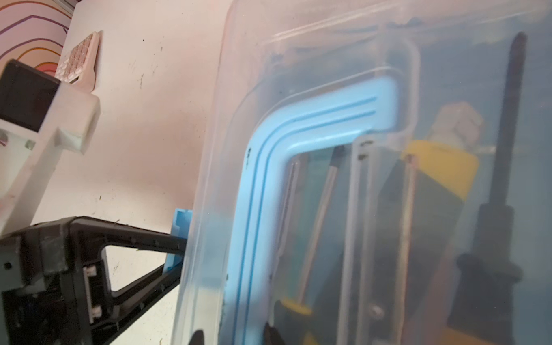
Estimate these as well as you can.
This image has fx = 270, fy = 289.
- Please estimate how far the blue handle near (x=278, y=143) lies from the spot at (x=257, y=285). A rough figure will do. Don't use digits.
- five centimetres
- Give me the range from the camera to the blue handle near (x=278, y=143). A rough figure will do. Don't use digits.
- ten centimetres
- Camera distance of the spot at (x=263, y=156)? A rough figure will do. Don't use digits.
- ten centimetres
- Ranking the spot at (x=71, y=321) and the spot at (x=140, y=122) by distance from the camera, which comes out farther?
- the spot at (x=140, y=122)
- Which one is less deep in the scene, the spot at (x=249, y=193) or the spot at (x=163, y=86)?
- the spot at (x=249, y=193)
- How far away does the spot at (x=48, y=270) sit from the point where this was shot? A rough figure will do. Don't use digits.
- eleven centimetres
